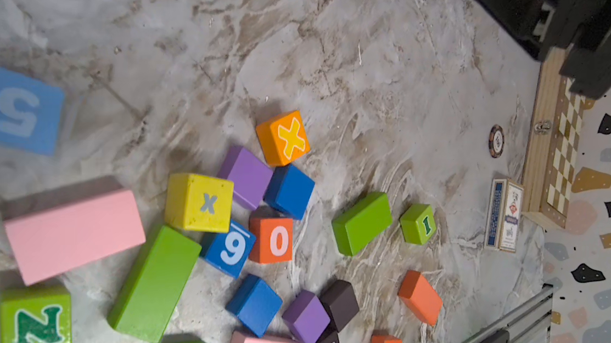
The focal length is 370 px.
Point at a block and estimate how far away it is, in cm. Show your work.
Location: (140, 313)
Opposite edges: (130, 272), (179, 297)
Size in pixels = √((179 − 130)² + (297 − 272)²) = 55 px
Real size ≈ 3.2 cm
Distance from the camera = focal length × real size / size in pixels = 370 × 3.2 / 55 = 21.5 cm
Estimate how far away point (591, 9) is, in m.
0.138
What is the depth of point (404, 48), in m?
0.358
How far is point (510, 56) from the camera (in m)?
0.494
